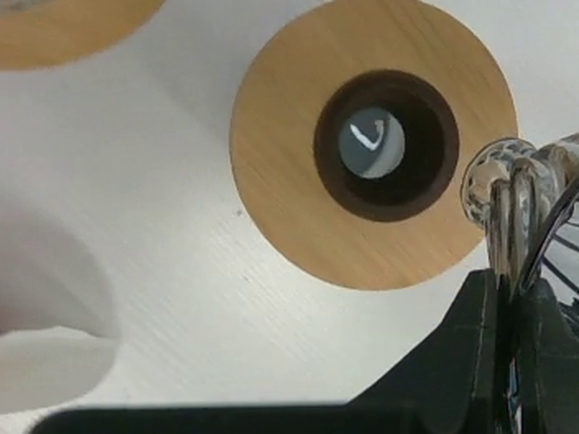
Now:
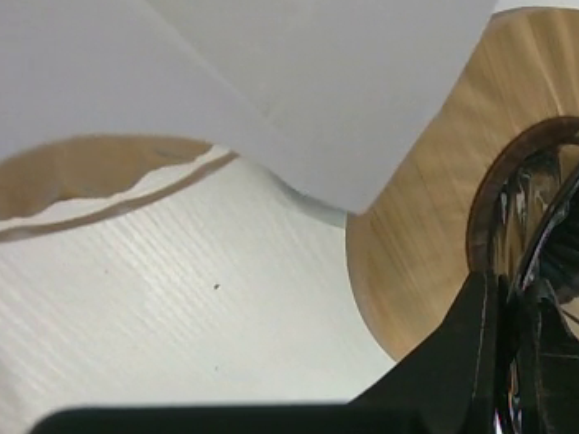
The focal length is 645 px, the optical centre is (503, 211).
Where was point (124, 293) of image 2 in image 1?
[171, 215]
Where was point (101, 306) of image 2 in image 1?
[156, 224]
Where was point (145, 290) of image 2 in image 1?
[186, 213]
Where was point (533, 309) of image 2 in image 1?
on the gripper
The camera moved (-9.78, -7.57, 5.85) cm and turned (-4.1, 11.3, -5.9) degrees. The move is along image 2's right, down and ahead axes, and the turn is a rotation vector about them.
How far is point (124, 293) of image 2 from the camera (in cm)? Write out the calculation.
Match in image 1: (171, 215)
Lens distortion: small
With the camera's turn undone = (171, 215) rotated by (4.1, -11.3, 5.9) degrees = (-8, 120)
Disparity in y = 120 - 293 = -173 px
Pixels from centre = 120 - 211 = -91 px
Depth = (focal length * move down - pixels from centre * move ahead) / disparity = (645 * (-7.57) - (-91) * 5.85) / (-173) = (-4882.65 - (-532.35)) / (-173) = -4350.3 / (-173) = 25.1 cm
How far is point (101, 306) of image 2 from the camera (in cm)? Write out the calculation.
Match in image 1: (156, 224)
Lens distortion: too large to triangulate
Estimated depth ~ 24.6 cm
